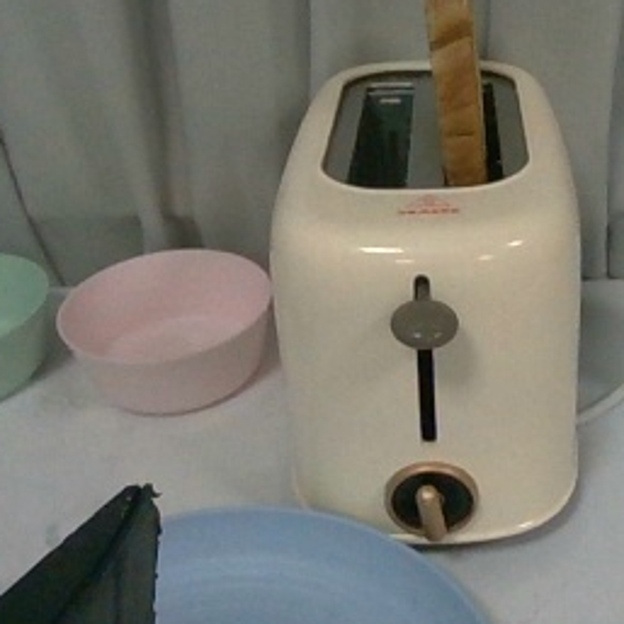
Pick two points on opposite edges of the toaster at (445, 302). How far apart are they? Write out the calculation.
Real span ≈ 12.2 cm
Endpoints: (275, 302), (579, 302)
Apparent span = 579 − 275 = 304 px
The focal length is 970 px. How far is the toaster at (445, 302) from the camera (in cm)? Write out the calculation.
Depth = focal length × real span ÷ apparent span = 970 × 12.2 ÷ 304 = 38.9 cm
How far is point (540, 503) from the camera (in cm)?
42.4
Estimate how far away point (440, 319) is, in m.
0.356
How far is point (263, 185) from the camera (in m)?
0.570
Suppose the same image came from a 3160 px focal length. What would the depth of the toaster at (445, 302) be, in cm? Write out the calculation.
Depth = focal length × real span ÷ apparent span = 3160 × 12.2 ÷ 304 = 126.8 cm
